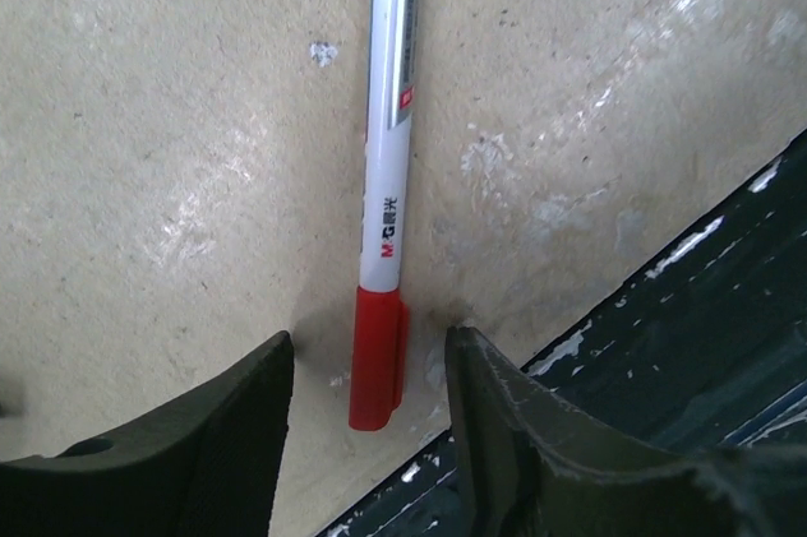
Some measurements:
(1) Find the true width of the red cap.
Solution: Maybe 1.5 cm.
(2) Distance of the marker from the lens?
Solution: Roughly 13.9 cm from the viewpoint.
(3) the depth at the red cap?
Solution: 14.5 cm.
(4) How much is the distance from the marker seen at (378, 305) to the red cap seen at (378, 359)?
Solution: Close to 1.6 cm.
